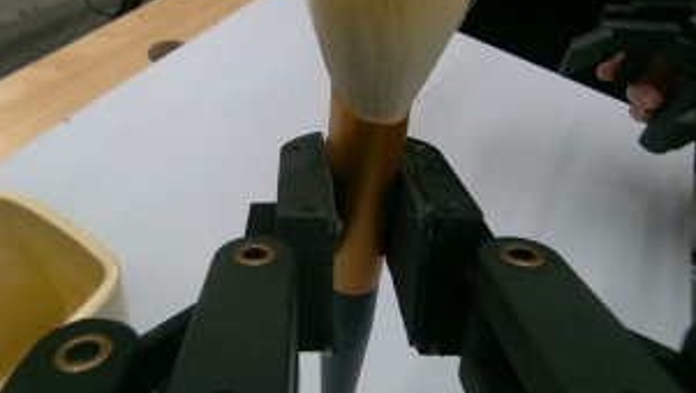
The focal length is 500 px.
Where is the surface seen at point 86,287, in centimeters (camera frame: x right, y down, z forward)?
(-12.7, 4.4, 23.5)

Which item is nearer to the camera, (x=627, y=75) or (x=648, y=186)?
(x=627, y=75)

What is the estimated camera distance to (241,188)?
0.388 m

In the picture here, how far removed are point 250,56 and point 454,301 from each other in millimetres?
458

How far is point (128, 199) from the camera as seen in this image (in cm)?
35.7

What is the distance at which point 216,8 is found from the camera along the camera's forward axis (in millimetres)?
579

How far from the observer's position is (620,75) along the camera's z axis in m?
0.384

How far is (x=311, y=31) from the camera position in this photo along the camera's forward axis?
1.809ft

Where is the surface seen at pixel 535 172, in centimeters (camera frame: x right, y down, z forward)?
(17.1, -2.3, 47.7)

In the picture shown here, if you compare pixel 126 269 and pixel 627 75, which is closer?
pixel 126 269

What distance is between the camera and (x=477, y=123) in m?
0.507

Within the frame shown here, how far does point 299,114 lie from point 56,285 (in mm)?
263

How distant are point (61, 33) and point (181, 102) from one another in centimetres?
135.9

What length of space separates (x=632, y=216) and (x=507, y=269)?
456 millimetres

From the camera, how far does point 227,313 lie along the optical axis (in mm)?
62

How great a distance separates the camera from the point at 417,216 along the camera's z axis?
0.274 feet

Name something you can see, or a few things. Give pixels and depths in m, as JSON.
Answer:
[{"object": "dark pointed handle", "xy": [343, 371], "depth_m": 0.130}, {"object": "orange ferrule", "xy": [364, 199], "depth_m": 0.095}, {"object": "pale bristles", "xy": [389, 1], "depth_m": 0.070}]

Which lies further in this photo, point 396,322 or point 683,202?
point 683,202
